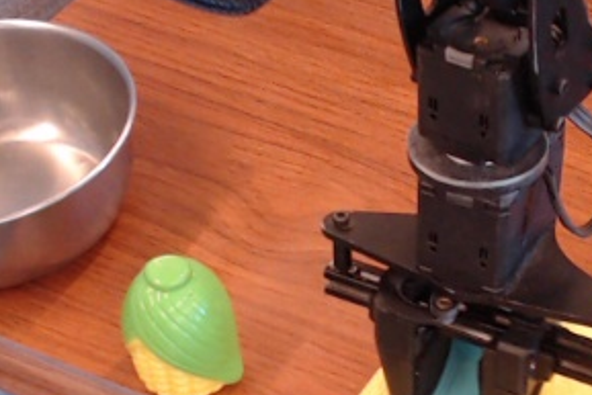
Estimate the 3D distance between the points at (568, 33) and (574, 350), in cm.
10.1
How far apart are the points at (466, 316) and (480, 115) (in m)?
0.08
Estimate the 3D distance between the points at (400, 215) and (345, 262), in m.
0.02
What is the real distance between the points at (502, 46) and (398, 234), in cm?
8.6
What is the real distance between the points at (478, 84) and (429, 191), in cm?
4.2
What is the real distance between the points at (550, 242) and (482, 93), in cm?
7.7
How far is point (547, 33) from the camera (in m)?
0.31
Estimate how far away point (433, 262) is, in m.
0.37
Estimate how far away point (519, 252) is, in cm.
36.6
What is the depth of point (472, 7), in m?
0.34
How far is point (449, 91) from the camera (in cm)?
33.0
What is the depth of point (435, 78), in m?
0.33
